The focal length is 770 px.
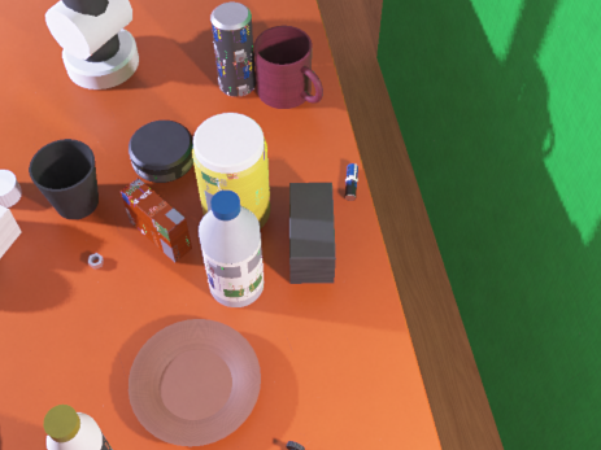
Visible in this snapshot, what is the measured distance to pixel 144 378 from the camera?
84.5cm

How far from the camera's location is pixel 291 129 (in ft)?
3.454

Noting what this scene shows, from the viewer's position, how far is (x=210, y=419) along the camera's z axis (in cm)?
82.7

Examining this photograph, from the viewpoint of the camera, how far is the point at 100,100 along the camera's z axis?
3.552 ft

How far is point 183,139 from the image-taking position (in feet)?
3.275

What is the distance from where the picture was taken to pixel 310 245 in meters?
0.881

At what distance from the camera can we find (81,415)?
70.8cm

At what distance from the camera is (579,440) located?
3.967ft

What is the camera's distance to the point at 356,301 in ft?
2.987
